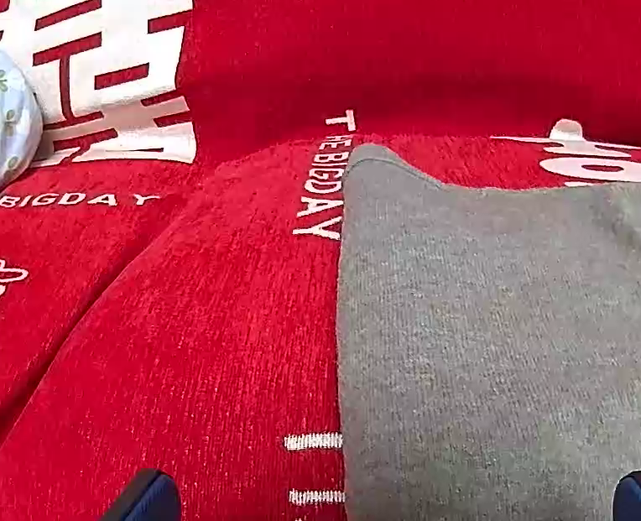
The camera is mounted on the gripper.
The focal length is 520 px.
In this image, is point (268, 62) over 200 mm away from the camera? yes
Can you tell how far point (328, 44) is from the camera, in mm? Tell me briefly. Looks like 513 mm.
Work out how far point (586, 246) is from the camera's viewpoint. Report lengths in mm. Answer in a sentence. That's 223 mm.
